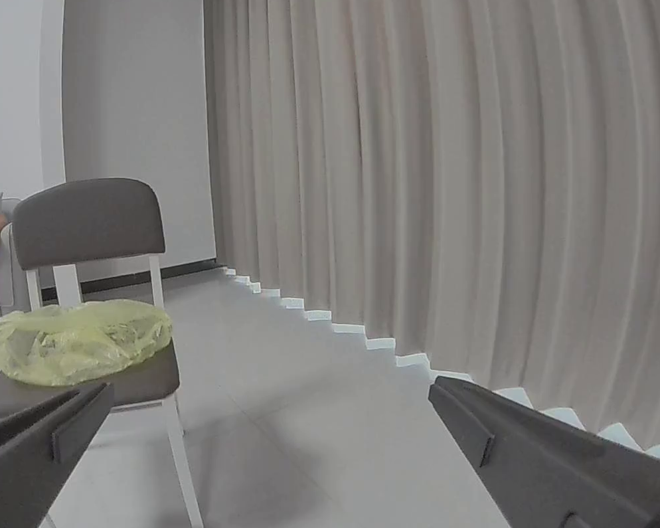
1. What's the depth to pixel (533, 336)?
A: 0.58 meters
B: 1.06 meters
B
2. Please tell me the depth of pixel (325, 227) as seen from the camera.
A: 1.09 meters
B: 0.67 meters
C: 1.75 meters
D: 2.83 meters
C
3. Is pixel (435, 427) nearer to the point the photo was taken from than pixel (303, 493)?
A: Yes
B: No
B
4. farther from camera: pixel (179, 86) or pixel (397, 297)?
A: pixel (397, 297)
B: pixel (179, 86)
B
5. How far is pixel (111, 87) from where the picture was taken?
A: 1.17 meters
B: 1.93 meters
B
